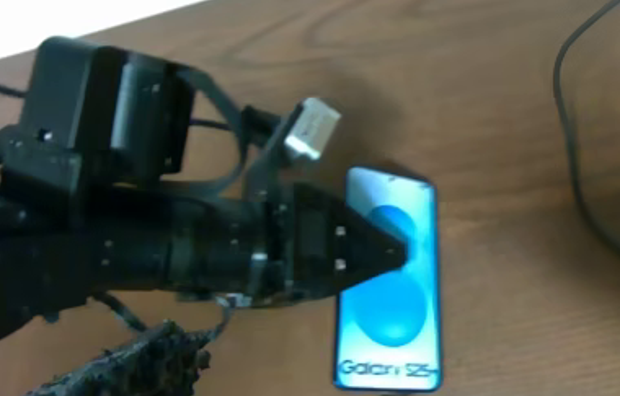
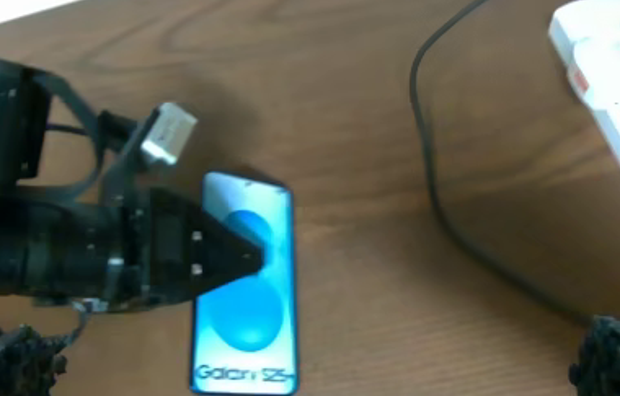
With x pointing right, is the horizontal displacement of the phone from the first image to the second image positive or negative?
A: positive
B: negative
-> B
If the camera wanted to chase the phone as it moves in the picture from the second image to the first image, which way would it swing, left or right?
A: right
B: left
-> A
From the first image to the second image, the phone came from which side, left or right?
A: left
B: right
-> B
